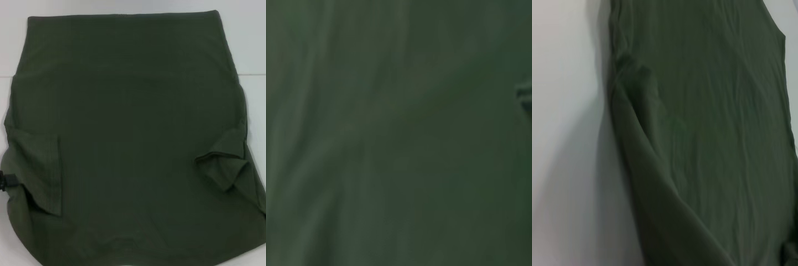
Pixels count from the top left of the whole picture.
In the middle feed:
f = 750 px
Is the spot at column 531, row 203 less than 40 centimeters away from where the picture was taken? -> Yes.
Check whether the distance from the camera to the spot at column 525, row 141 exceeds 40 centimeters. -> No.
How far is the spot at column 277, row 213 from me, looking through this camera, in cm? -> Approximately 38.4 centimeters.
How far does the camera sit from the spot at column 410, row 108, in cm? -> Approximately 34.6 centimeters.
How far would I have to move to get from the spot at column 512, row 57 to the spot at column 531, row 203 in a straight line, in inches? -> Approximately 2.6 inches.
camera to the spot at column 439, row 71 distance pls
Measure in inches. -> Approximately 13.4 inches.
